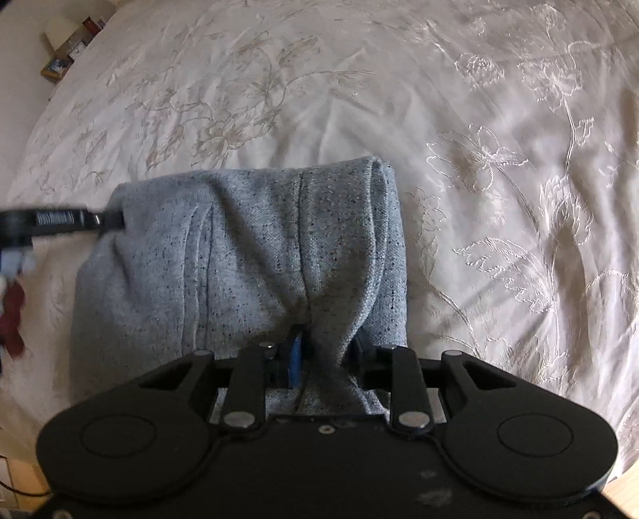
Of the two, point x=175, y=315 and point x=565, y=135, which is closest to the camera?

Point x=175, y=315

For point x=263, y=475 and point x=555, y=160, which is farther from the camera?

Point x=555, y=160

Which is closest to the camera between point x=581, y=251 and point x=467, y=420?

Point x=467, y=420

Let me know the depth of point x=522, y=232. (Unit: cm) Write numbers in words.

Eighteen centimetres

